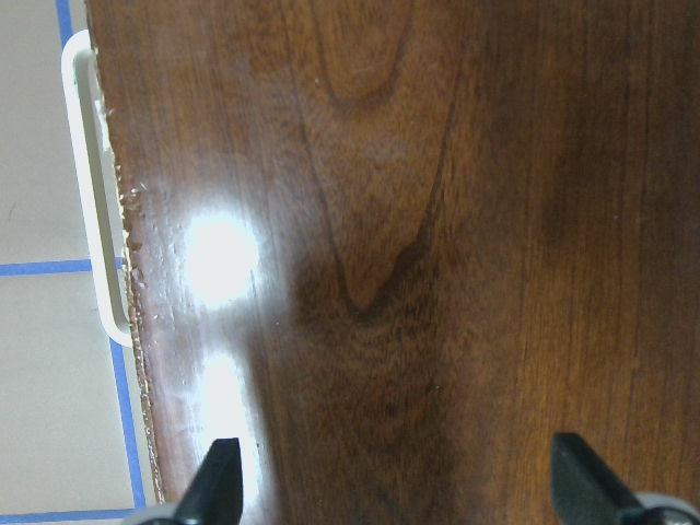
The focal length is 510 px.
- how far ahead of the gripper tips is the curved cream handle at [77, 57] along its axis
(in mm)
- Roughly 111 mm.
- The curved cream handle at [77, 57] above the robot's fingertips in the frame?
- Yes.
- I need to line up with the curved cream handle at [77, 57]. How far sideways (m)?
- Around 0.152 m left.
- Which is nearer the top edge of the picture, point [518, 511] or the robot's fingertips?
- The robot's fingertips are closer to the top edge than point [518, 511].
